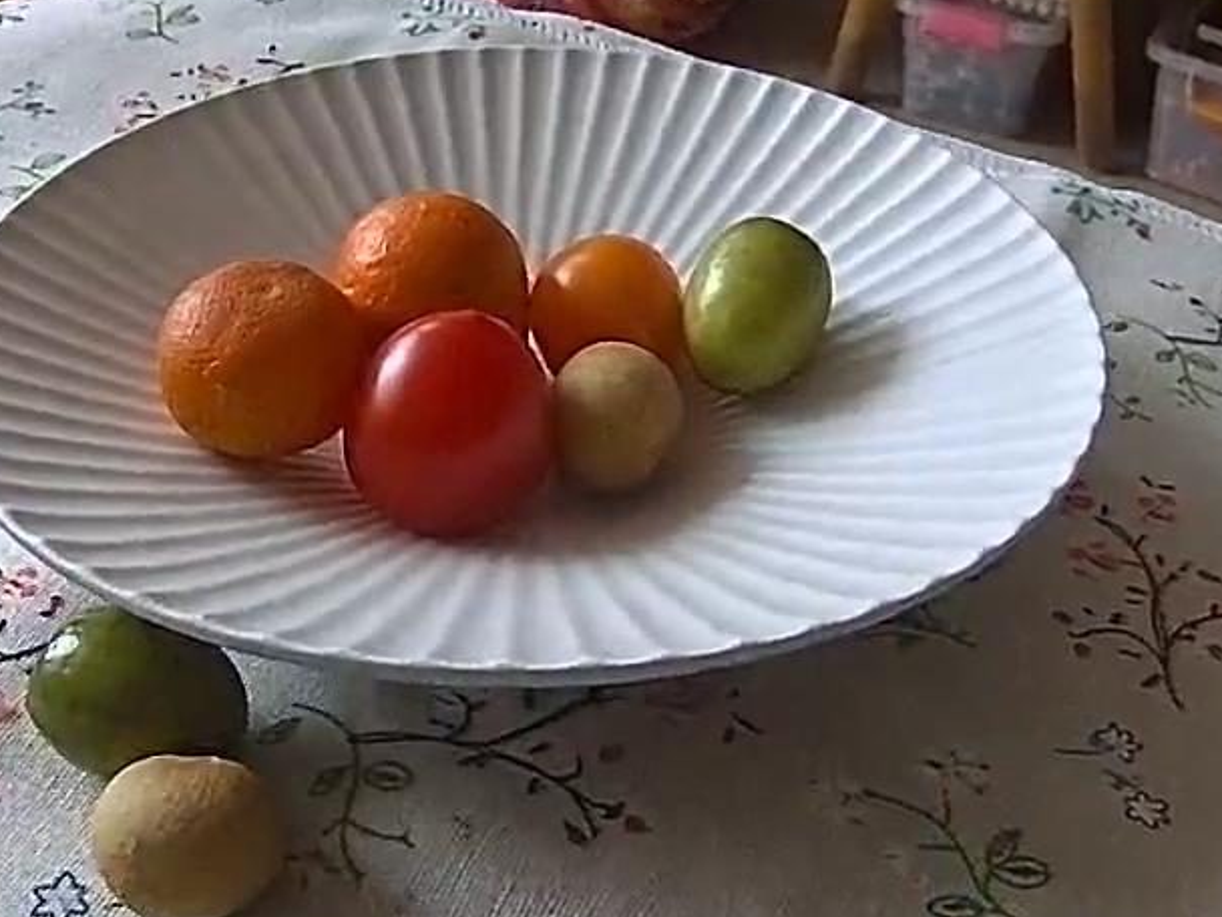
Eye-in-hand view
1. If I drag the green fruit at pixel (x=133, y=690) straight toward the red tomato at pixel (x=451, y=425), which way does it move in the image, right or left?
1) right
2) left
1
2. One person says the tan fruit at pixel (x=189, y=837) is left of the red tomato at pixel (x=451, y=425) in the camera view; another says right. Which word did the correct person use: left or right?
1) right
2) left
2
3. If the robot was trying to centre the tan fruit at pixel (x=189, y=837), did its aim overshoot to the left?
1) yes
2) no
2
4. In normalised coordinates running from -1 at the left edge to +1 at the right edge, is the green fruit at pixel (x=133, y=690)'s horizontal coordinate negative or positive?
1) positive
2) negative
2
